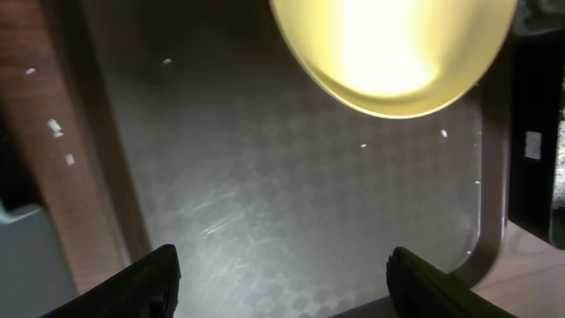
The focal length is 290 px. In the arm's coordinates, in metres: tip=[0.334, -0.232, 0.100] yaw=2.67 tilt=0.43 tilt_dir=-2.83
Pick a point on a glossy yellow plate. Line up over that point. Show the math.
Glossy yellow plate: at (397, 54)
Going straight down, the gripper lands at: (236, 186)
Gap right in the image ≈ 0.116 m
Gap up in the image ≈ 0.091 m
Image right, in the arm's axes = (cos(yaw), sin(yaw)) = (cos(2.67), sin(2.67)) = (-0.891, 0.454)
Image up, in the arm's axes = (-sin(yaw), cos(yaw)) = (-0.454, -0.891)
Move = gap right × image right + gap up × image up = 0.116 × (-0.891, 0.454) + 0.091 × (-0.454, -0.891) = (-0.145, -0.028) m
Target = tip + move = (0.334, -0.232) + (-0.145, -0.028) = (0.189, -0.260) m
Distance to move = √((-0.145)² + (-0.028)²) = 0.148 m
Lined up to begin with (within 0.02 m)? 0.148 ≥ 0.02, so no
